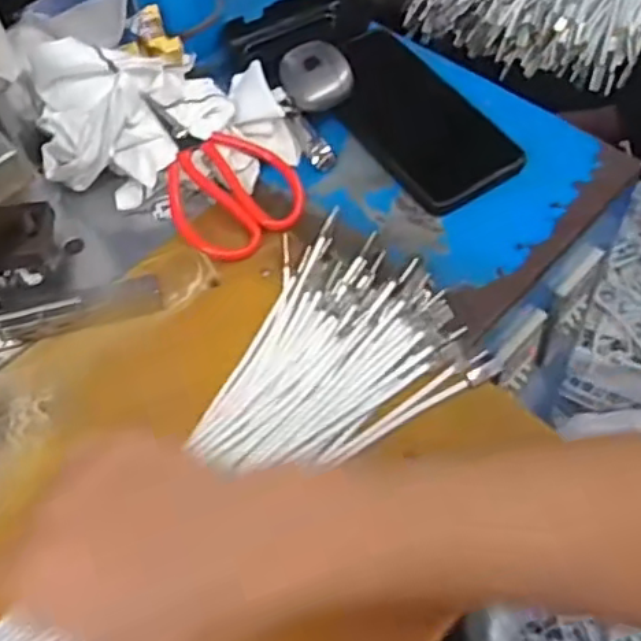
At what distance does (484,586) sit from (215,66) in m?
0.377

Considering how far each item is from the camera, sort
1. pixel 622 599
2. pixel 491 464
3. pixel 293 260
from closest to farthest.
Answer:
pixel 622 599 → pixel 491 464 → pixel 293 260

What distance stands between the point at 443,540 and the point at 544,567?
0.044 metres

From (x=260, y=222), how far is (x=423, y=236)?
0.329ft

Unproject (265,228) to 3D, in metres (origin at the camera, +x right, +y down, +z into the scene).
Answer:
(-0.035, -0.059, 0.470)

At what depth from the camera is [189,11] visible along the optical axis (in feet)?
1.678

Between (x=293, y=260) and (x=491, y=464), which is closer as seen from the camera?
(x=491, y=464)

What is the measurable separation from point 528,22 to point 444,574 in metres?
0.444

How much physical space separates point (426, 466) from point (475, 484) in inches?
0.95

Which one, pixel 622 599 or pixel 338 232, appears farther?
pixel 338 232

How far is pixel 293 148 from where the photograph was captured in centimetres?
50.1

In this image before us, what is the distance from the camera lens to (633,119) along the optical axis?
1.216m

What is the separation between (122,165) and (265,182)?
9.4 cm

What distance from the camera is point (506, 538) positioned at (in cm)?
36.7

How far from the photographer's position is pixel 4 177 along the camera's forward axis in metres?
0.368

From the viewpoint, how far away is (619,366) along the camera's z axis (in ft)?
2.561

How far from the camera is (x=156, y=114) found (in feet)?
1.575

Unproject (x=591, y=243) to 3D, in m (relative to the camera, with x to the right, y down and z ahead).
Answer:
(0.177, -0.054, 0.506)

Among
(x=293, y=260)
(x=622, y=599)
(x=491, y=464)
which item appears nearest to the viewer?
(x=622, y=599)

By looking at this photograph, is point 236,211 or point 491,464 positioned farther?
point 236,211

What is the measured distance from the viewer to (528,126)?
0.495 m

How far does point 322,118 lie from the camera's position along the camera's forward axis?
0.517m

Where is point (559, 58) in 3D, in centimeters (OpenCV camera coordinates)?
(19.9, -22.0, 61.6)
